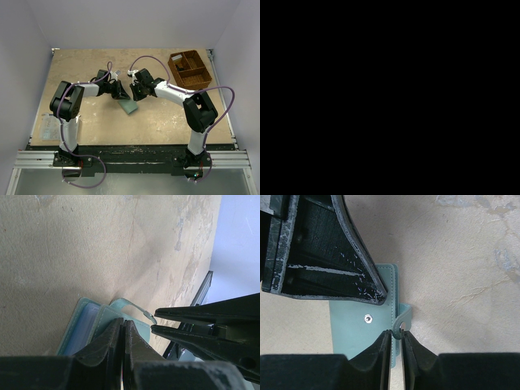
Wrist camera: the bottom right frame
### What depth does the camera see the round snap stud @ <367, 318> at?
17.2 centimetres

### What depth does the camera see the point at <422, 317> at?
18.7 centimetres

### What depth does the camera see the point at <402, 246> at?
17.9 centimetres

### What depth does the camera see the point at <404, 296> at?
18.8 centimetres

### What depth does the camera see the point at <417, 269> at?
18.0 centimetres

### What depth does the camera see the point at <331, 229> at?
11.1 centimetres

